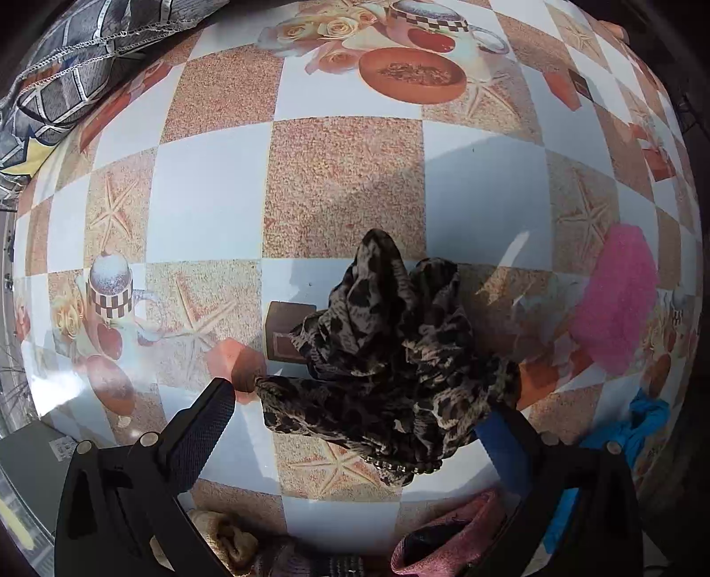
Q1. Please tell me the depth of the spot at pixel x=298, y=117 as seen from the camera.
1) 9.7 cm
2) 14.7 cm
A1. 1

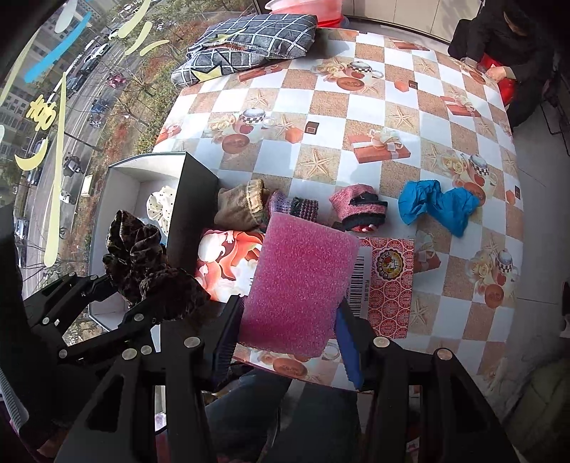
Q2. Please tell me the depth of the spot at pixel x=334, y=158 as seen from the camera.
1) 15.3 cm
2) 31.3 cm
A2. 2

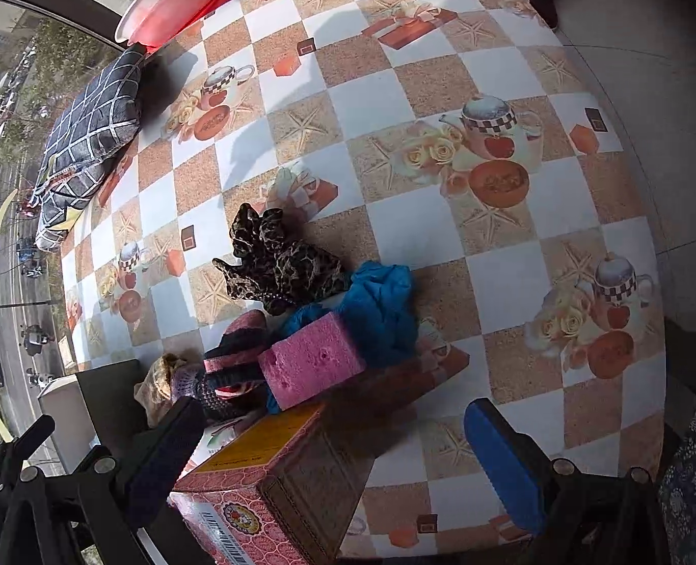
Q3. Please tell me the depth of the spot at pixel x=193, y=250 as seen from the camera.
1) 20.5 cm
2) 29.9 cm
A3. 2

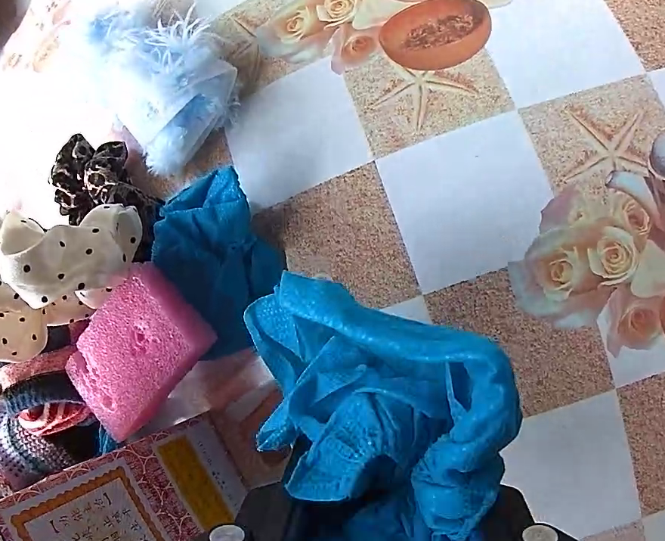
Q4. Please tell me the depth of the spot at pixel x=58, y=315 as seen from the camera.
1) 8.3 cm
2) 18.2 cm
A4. 2

